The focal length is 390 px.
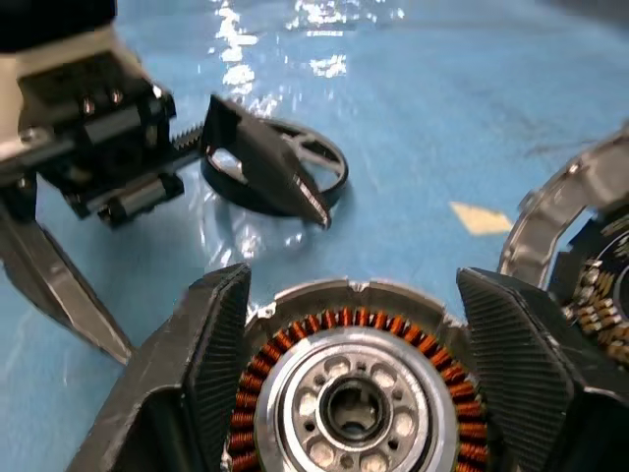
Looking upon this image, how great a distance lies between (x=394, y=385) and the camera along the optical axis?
12.1 cm

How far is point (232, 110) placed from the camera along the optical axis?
15.4cm

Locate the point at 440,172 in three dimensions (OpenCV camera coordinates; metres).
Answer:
(0.084, -0.042, 0.243)

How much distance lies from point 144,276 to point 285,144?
0.104 metres

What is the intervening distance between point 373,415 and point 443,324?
0.040 m

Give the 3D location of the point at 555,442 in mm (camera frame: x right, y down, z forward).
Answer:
(41, 34, 64)

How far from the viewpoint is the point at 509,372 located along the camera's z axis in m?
0.078

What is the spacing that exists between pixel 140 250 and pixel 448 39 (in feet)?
1.264

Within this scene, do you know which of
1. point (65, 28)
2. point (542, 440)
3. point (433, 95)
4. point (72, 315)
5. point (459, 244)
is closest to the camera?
point (542, 440)

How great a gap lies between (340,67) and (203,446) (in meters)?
0.365

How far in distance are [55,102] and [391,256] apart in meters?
0.154

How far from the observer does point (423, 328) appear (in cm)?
14.1

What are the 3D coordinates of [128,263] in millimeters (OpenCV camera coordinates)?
(-94, 12, 202)

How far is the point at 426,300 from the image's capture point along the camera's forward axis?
138 millimetres

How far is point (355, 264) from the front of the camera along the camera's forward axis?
195 millimetres

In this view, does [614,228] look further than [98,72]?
No

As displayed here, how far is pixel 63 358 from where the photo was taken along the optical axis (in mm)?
165

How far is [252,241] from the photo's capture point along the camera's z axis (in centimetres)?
20.9

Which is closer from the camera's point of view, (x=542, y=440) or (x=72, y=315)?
(x=542, y=440)

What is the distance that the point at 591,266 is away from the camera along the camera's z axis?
108 mm

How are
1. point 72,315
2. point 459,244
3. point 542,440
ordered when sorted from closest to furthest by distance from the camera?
point 542,440 < point 72,315 < point 459,244

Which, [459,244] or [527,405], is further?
[459,244]

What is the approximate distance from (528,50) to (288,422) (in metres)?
0.434
